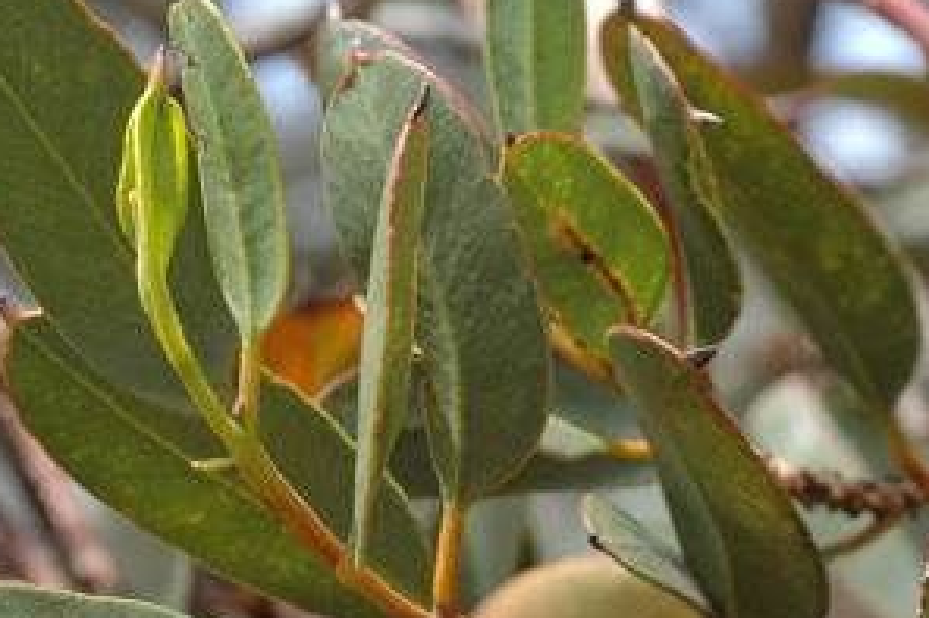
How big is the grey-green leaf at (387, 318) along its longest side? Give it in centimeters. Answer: 5.8 centimeters
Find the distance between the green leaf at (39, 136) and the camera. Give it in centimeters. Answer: 36.4 centimeters
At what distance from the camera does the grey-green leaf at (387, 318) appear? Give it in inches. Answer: 13.3 inches
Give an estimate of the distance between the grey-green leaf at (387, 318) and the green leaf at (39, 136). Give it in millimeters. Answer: 59 millimeters
